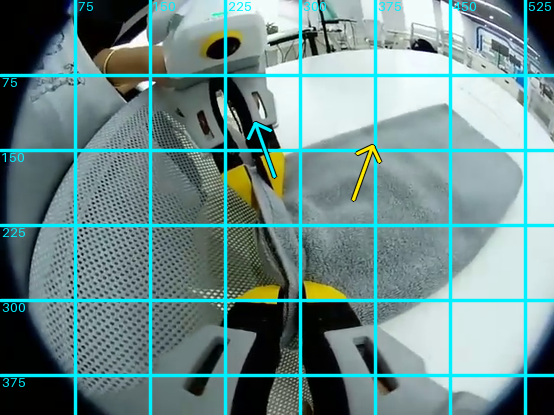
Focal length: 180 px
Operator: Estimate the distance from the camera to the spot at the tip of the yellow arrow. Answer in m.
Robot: ~0.188 m
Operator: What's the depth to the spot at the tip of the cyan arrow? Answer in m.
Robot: ~0.147 m
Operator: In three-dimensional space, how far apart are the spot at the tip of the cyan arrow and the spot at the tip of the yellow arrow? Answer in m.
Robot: ~0.132 m
